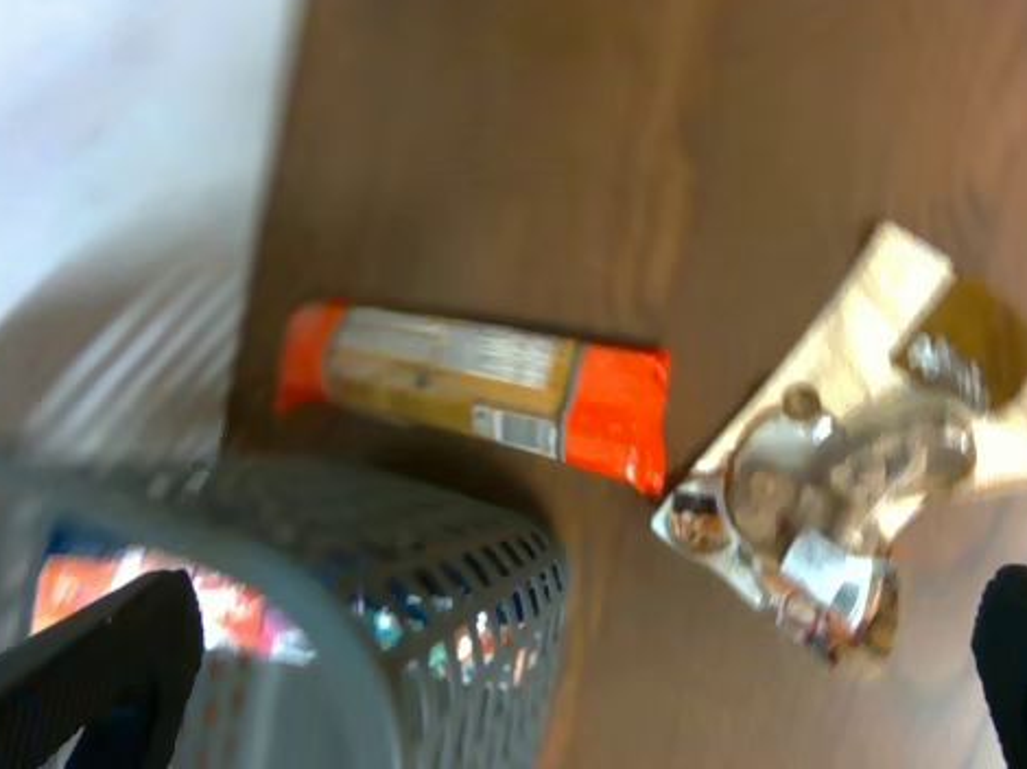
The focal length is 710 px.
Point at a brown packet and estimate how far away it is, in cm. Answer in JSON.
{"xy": [923, 407], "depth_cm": 39.0}
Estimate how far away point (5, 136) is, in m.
0.403
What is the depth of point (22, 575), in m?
0.364
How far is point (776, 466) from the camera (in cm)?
42.9
